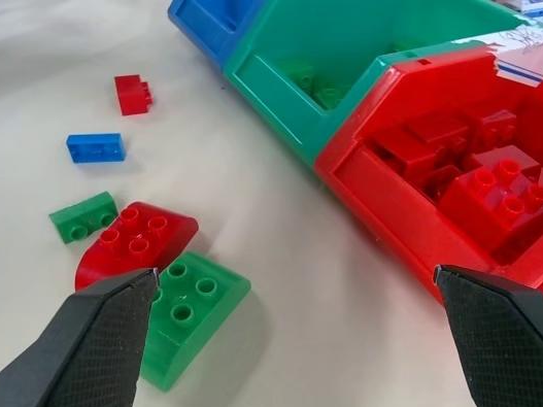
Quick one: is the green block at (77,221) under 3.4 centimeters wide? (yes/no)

Yes

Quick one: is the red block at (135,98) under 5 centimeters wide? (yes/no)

Yes

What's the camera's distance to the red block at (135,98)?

Approx. 0.295 meters

